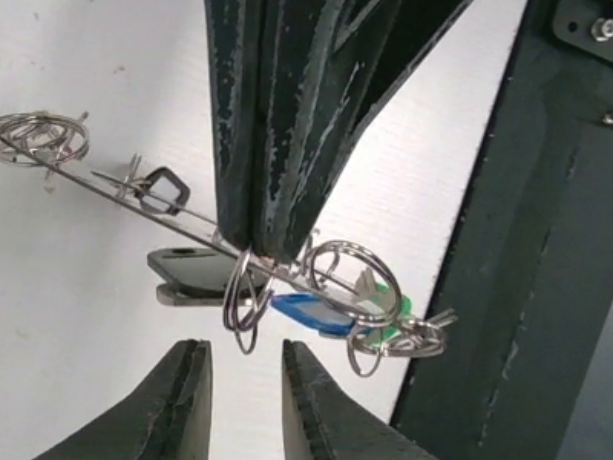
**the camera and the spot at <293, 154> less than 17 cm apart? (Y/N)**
Y

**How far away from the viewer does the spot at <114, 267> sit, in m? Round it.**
The camera is 0.35 m from the spot at <114, 267>.

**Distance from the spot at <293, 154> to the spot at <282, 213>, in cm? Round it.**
It's about 1 cm.

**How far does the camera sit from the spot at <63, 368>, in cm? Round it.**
Somewhere near 35 cm.

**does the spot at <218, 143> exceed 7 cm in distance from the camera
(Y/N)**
Y

